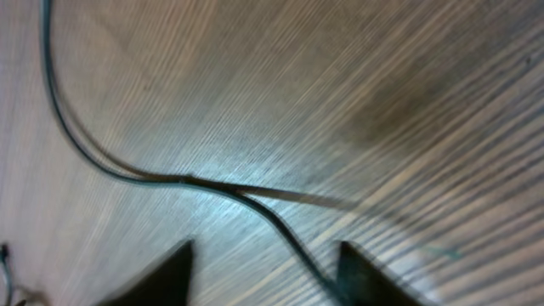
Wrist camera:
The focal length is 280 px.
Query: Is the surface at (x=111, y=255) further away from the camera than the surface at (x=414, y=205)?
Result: yes
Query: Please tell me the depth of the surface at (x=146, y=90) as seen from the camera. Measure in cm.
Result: 18.2 centimeters
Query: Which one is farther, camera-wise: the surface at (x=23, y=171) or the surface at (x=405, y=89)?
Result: the surface at (x=23, y=171)
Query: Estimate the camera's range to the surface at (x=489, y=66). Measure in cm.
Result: 10.1 centimeters
